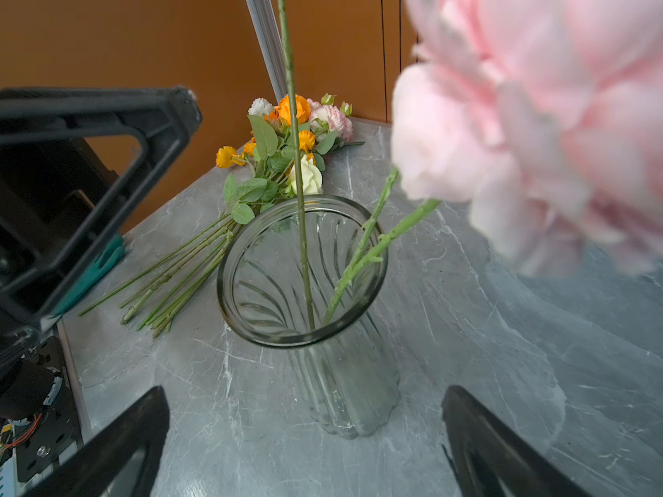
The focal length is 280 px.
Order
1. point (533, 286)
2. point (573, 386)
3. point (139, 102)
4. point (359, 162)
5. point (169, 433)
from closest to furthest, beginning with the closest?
1. point (139, 102)
2. point (573, 386)
3. point (169, 433)
4. point (533, 286)
5. point (359, 162)

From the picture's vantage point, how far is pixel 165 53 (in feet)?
1.877

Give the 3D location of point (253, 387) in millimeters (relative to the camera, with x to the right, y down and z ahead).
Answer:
(-97, 157, 335)

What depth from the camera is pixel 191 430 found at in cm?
31.6

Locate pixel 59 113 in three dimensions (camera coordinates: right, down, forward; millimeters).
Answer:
(-83, -39, 77)

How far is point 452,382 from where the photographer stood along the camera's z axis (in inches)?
12.01

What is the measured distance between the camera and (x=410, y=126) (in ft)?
0.213

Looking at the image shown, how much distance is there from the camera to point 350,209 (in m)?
0.182

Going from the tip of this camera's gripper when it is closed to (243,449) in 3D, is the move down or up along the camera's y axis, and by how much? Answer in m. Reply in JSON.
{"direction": "down", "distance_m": 0.153}

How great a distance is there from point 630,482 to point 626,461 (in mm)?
13

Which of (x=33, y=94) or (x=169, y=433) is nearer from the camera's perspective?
(x=33, y=94)

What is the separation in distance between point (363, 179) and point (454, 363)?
13.19 inches

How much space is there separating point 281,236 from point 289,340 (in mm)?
82

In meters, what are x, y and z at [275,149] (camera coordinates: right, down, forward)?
(-0.114, -0.185, 0.546)

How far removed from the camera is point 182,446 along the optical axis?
307mm

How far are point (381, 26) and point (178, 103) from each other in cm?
59.9

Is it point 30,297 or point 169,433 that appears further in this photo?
point 169,433

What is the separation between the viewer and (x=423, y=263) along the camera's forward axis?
40.2 centimetres

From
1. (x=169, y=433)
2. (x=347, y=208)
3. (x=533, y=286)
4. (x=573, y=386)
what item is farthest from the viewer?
(x=533, y=286)

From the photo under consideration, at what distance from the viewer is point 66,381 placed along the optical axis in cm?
37.9

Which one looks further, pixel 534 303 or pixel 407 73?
pixel 534 303

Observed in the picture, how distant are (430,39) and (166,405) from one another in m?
0.122

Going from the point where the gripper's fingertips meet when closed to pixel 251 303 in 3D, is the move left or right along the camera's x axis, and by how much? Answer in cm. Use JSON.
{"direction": "left", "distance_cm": 4.0}

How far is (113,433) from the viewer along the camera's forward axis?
6.8 centimetres

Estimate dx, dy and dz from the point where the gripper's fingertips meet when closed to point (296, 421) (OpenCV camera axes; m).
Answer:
(-0.032, 0.127, 0.209)

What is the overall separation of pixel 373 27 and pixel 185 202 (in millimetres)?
531

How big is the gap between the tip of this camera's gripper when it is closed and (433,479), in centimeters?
23.8
